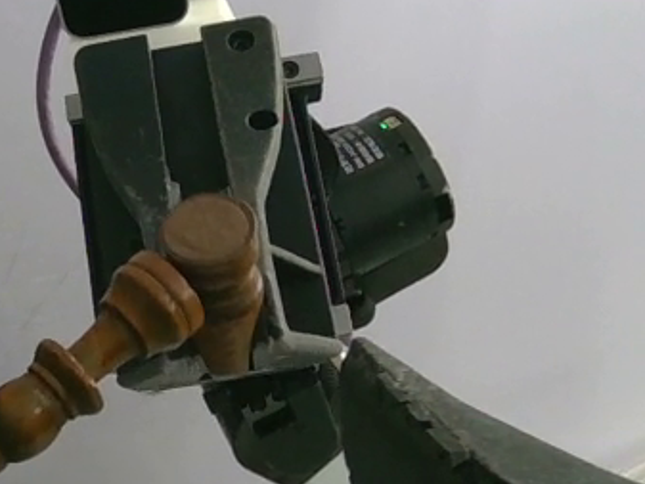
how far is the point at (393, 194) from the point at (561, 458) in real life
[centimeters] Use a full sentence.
Measured point to point, the point at (561, 458) and the point at (393, 194) are 23.0 cm apart.
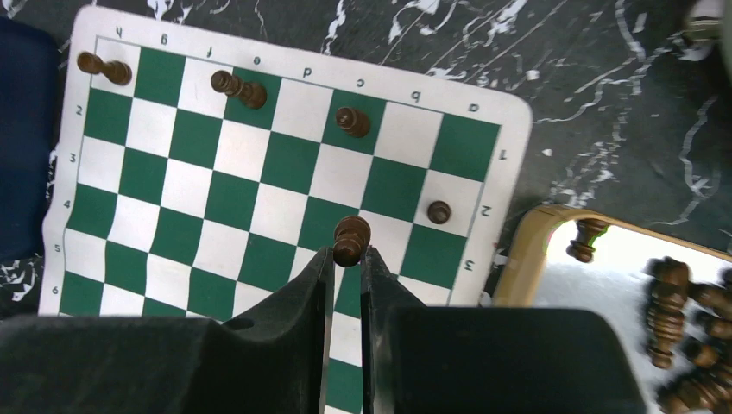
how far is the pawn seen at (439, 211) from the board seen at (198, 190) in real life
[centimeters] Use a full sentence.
Measured point to point, the board seen at (198, 190) and the pawn seen at (439, 211) are 17.3 cm apart.
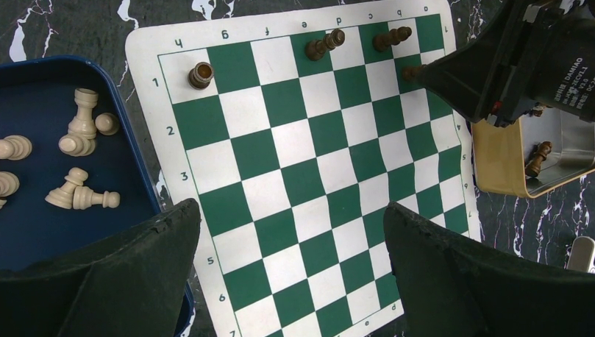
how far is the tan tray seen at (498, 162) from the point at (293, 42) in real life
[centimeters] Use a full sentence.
Measured point to point, the point at (293, 42) and the tan tray seen at (498, 162) are 26.8 cm apart.
